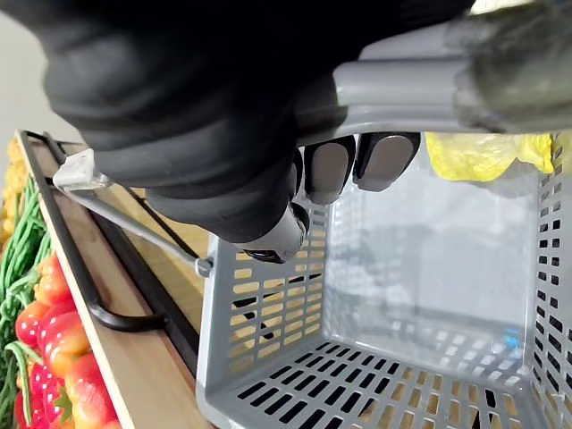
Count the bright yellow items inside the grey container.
There is one bright yellow item inside it.
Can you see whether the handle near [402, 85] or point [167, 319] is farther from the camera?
point [167, 319]
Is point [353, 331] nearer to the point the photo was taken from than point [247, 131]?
no
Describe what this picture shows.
A black and grey robotic hand is over a grey plastic basket with slotted sides, beside a wooden display of colourful produce.
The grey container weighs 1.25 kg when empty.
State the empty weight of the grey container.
1.25 kg
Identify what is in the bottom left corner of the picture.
Shiny red and orange produce, like peppers
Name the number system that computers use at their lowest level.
Binary
